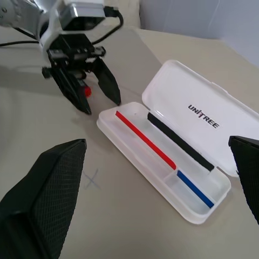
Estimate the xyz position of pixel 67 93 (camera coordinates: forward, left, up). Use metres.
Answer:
(0.300, 0.086, 0.050)

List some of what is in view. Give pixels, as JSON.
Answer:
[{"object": "red marker", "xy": [86, 90]}]

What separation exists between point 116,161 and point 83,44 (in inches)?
6.65

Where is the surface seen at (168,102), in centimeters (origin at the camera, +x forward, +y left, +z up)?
(30.0, -5.5, 3.8)

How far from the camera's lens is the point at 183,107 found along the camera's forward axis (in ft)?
0.951

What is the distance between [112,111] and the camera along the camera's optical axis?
33.0 centimetres

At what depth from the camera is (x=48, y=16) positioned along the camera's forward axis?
0.268 m

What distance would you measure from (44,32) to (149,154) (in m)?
0.209

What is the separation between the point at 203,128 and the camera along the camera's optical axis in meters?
0.277

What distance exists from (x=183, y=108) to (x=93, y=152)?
13.5 cm

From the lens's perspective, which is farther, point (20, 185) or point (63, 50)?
point (63, 50)

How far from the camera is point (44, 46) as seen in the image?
28.0cm

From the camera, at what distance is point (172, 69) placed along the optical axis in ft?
0.968

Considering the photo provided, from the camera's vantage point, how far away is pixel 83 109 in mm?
293

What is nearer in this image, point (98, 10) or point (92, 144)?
point (98, 10)

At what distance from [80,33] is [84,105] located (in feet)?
0.348

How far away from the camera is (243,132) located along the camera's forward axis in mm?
249

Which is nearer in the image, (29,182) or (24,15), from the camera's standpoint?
(29,182)
